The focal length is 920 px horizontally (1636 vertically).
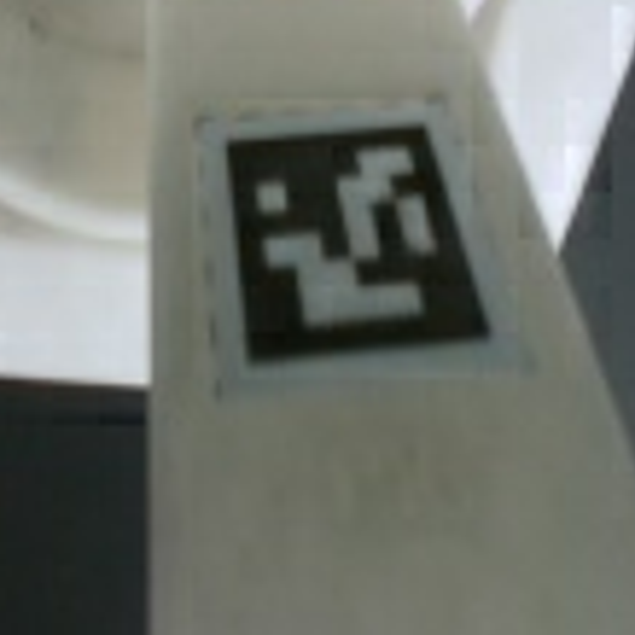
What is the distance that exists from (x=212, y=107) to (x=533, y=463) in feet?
0.124

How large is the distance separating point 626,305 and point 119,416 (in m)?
0.116

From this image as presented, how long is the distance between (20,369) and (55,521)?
0.265ft

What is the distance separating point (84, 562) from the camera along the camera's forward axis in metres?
0.237

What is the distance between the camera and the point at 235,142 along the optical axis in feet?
0.298

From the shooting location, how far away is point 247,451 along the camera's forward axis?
74mm

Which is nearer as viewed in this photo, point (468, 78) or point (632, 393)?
point (468, 78)

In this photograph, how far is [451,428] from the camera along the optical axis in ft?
0.252

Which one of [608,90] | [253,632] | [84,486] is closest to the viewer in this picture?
[253,632]

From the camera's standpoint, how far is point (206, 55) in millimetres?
97

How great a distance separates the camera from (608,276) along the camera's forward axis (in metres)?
0.207

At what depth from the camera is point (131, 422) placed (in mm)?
213

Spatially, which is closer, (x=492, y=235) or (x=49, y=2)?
(x=492, y=235)

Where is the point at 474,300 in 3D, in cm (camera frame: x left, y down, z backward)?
(-1.4, -0.1, -8.3)

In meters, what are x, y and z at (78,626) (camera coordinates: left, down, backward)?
(0.066, 0.048, -0.252)

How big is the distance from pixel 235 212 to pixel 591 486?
3.4 centimetres

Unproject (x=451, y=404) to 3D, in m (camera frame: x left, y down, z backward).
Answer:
(-0.011, 0.004, -0.078)

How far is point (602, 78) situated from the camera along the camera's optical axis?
0.138 meters

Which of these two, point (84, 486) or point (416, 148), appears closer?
point (416, 148)

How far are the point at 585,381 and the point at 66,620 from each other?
0.650 ft

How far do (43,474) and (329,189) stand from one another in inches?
5.83

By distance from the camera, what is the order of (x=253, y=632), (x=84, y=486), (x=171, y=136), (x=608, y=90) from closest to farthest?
1. (x=253, y=632)
2. (x=171, y=136)
3. (x=608, y=90)
4. (x=84, y=486)

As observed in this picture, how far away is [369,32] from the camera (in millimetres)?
101
